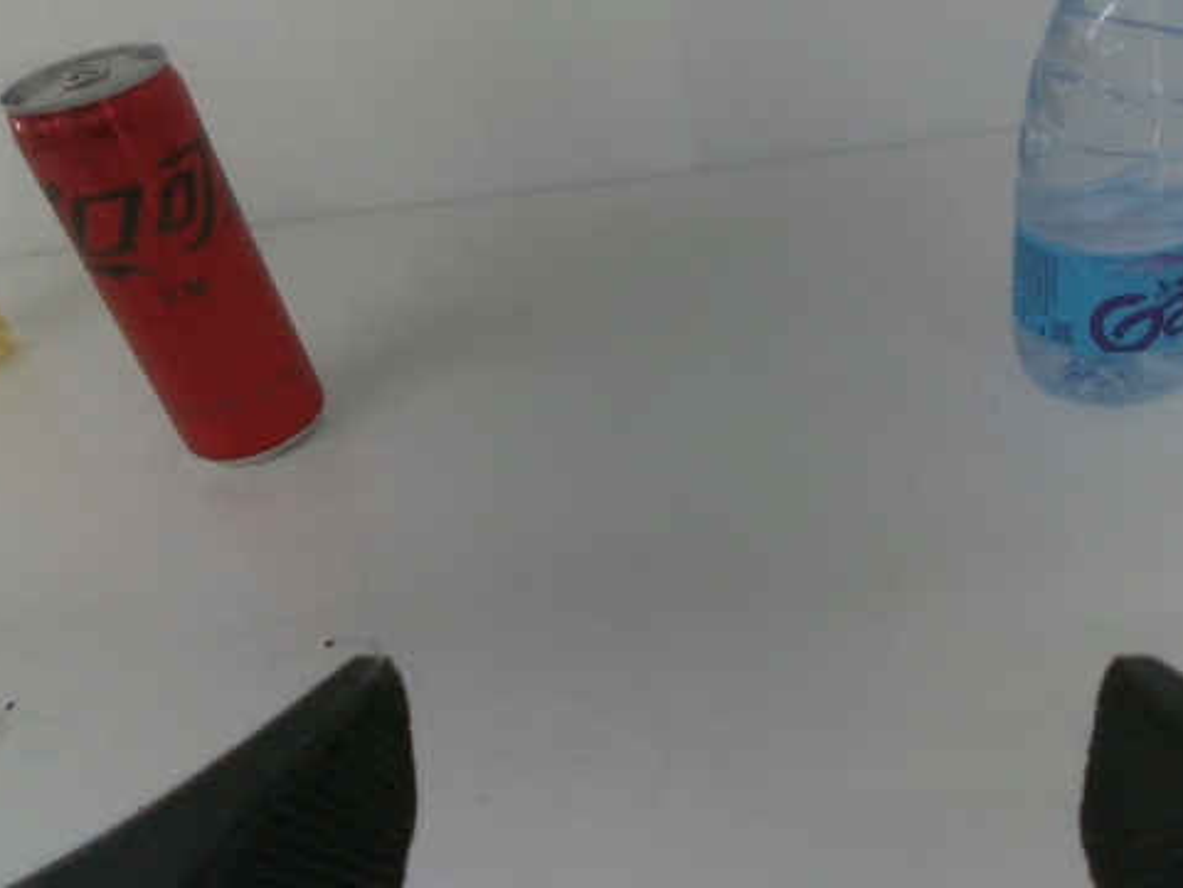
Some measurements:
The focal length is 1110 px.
Query: would the red can be more than 4 inches across
Result: no
Query: How far does the camera sit from the red can (inches)? Answer in a sentence.
Result: The red can sits 13.8 inches from the camera.
